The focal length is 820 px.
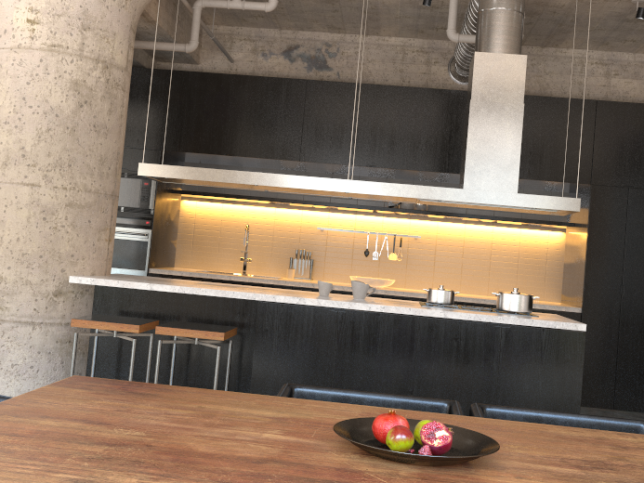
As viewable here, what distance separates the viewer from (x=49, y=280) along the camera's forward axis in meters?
5.76

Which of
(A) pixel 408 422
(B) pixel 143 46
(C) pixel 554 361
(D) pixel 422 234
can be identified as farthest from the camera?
(D) pixel 422 234

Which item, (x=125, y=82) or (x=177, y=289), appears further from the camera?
(x=125, y=82)

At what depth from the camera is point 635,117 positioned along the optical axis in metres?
8.10

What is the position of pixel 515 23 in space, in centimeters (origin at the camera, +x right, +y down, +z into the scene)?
(138, -156, 583)

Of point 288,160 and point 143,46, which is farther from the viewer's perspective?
point 288,160

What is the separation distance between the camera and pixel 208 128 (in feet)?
27.7

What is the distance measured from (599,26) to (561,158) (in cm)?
142

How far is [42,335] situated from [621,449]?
4330 millimetres

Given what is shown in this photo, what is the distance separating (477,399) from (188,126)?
4.45m

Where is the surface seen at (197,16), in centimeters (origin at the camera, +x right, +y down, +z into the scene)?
(-110, -199, 722)

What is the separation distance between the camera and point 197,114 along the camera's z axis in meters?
8.47

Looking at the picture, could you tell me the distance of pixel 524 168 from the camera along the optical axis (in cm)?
818

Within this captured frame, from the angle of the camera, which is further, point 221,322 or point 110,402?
point 221,322

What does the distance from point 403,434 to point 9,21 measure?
190 inches

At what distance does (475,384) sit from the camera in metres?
5.46

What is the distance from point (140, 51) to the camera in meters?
8.96

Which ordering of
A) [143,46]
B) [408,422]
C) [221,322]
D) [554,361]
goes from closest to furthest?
[408,422]
[554,361]
[221,322]
[143,46]

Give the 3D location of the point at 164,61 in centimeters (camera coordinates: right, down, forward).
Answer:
(-184, -209, 953)

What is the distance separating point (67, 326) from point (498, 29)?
12.2ft

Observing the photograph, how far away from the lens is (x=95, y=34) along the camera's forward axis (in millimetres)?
5870

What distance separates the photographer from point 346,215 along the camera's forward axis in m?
9.33

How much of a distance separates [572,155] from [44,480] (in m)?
7.28
